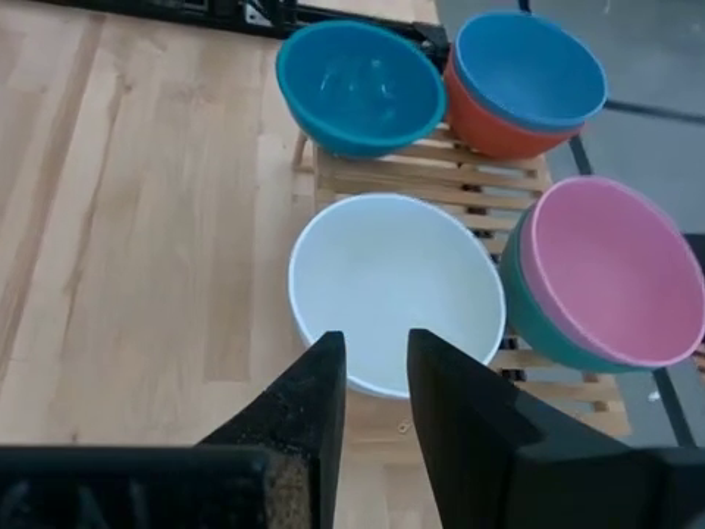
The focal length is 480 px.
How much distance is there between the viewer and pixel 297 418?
0.213 feet

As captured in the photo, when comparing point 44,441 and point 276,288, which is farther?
point 276,288

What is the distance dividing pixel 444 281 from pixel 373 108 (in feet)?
0.647

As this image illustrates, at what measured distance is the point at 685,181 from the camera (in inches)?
86.41

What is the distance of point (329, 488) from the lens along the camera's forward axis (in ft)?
0.247

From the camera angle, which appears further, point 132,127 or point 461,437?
point 132,127

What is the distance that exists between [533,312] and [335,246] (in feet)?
0.484

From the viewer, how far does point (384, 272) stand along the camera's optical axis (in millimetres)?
373

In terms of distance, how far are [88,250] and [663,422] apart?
181.4cm

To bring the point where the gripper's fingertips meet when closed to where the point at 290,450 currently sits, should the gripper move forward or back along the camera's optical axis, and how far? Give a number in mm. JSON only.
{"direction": "back", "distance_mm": 53}

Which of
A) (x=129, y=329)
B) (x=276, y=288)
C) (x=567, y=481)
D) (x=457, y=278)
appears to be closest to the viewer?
(x=567, y=481)

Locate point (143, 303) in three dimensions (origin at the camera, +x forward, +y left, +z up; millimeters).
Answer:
(513, 230, -43)

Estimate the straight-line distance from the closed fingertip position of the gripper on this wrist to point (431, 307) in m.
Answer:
0.257

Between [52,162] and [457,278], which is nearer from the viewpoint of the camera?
[457,278]

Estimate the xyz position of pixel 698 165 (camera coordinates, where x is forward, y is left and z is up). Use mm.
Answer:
(2282, -1617, 464)

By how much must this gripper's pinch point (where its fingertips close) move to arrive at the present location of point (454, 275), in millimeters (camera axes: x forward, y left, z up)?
(248, -70, 11)

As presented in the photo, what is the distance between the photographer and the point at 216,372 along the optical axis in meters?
0.497

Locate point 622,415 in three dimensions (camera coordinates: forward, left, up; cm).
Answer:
(38.9, -21.6, -12.1)

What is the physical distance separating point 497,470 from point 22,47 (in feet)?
2.678

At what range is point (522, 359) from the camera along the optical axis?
1.299ft

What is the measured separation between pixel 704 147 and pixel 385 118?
257.0 centimetres

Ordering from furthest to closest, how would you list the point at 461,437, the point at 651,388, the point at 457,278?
the point at 651,388 > the point at 457,278 > the point at 461,437

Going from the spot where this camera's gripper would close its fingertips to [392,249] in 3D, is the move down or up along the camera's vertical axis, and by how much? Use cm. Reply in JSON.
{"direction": "up", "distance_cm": 3.1}

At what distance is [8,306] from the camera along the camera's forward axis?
474 mm

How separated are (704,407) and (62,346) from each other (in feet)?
6.531

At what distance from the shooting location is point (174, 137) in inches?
24.76

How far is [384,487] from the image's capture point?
0.483 metres
